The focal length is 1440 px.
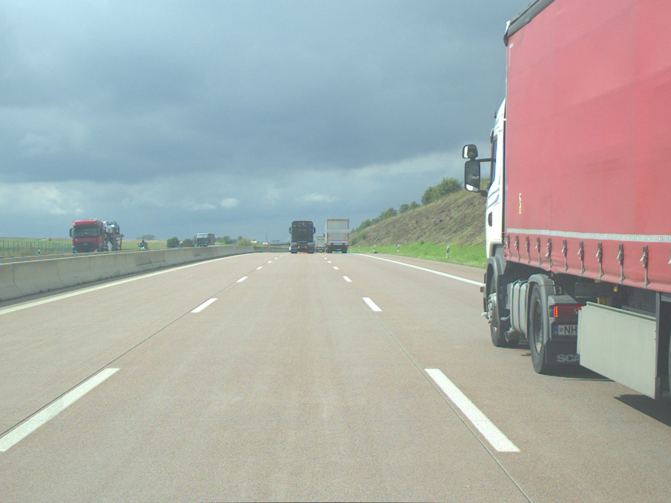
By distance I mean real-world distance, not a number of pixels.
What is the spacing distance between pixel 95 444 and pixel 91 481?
4.69ft

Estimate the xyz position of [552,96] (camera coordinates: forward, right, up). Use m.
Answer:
(15.04, 2.27, 1.61)

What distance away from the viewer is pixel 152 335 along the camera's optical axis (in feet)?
68.5

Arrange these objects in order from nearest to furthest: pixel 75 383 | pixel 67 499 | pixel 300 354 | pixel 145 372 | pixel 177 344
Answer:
pixel 67 499
pixel 75 383
pixel 145 372
pixel 300 354
pixel 177 344

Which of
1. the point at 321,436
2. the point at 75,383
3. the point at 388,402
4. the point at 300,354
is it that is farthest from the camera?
the point at 300,354

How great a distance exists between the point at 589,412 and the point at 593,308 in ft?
5.12

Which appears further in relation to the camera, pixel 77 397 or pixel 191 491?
pixel 77 397

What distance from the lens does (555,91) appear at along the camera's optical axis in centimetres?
1502

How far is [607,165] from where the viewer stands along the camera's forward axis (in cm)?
1237

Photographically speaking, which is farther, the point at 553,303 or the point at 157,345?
the point at 157,345

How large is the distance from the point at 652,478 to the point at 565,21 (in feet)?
22.5

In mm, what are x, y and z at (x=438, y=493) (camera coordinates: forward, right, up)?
(8411, 599, -1403)

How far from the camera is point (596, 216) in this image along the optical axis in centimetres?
1287

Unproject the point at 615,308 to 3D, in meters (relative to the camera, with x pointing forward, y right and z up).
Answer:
(13.68, 2.65, -0.54)

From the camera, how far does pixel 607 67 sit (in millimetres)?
12374

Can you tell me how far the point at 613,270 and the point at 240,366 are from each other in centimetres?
531

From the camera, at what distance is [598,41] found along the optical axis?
12.8 metres

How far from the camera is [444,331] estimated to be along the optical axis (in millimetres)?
21737

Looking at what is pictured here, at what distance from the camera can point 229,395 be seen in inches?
526

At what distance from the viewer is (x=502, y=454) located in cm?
984

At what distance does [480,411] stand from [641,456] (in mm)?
2587

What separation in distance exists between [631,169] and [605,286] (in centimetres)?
242

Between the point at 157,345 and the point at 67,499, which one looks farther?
the point at 157,345
